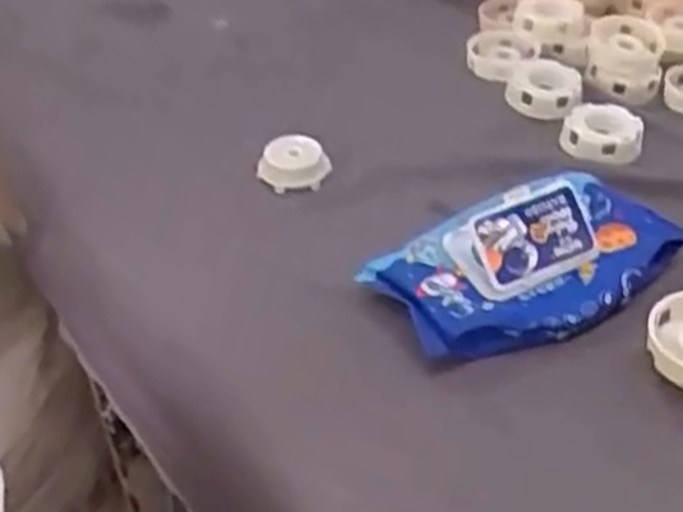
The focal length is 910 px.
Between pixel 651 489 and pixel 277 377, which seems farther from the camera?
pixel 277 377

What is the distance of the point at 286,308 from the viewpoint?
618mm

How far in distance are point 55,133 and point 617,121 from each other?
0.440m

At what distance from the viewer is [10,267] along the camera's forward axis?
0.826 meters

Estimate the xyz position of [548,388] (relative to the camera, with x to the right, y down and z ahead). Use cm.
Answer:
(12.6, 8.1, 55.4)

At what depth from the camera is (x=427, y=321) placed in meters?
0.548

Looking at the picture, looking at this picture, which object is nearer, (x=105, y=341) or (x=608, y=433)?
(x=608, y=433)

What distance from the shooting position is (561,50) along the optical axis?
32.09 inches

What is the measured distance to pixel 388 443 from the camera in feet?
1.719

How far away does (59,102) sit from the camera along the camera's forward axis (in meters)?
0.721

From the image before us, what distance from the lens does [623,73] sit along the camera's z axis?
76.7cm

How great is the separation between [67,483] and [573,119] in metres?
0.578

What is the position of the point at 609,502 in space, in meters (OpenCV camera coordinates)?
(0.143, 0.131, 0.482)

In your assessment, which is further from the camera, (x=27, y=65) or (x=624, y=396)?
(x=27, y=65)

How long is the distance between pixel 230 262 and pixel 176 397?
118 millimetres

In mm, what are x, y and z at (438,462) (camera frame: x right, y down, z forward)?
(55, 117, 511)

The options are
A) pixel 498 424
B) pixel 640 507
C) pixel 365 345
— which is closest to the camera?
pixel 640 507

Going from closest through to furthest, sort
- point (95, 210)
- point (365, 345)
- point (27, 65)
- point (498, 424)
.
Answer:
point (498, 424)
point (365, 345)
point (95, 210)
point (27, 65)

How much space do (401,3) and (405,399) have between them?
490mm

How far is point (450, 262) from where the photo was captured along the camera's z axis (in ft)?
1.933

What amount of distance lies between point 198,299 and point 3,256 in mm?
295

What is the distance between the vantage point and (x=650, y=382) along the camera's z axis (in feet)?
1.803

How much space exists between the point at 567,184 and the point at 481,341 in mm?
131
